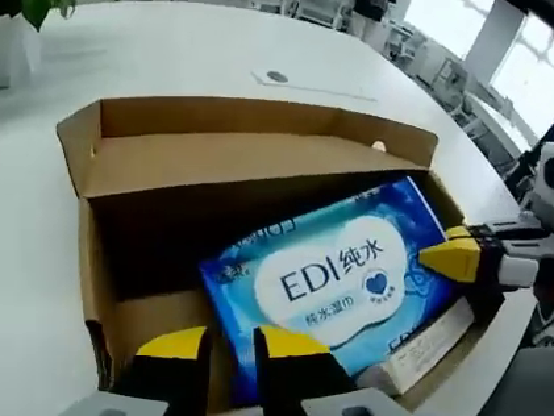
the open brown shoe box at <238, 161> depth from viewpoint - 18.7 cm
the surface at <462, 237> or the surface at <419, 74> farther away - The surface at <419, 74>
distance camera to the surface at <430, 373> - 14.1 cm
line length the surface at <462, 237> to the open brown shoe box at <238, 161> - 17.8 cm
